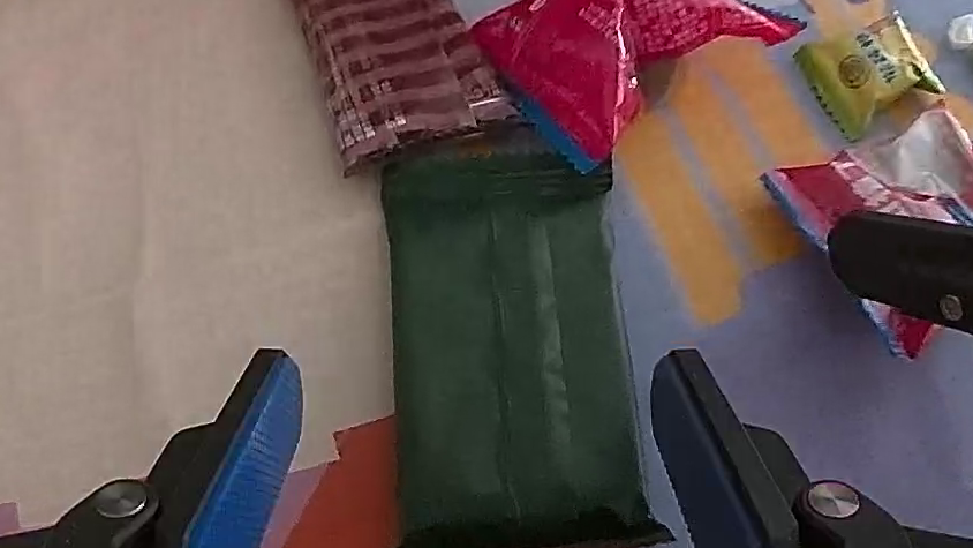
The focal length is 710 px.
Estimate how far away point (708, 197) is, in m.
0.168
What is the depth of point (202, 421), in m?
0.139
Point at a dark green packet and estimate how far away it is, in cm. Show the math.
Location: (513, 368)
Endpoints: (394, 362), (624, 338)
Apparent span = √((624 - 394)² + (362 - 338)²) = 231 px
True span ≈ 4.7 cm
Depth = focal length × true span / apparent span = 710 × 4.7 / 231 = 14.4 cm
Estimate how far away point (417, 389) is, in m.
0.135
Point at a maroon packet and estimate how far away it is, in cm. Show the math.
Location: (404, 72)
Endpoints: (313, 56), (453, 7)
Apparent span = √((453 - 313)² + (56 - 7)²) = 148 px
True span ≈ 4.0 cm
Depth = focal length × true span / apparent span = 710 × 4.0 / 148 = 19.2 cm
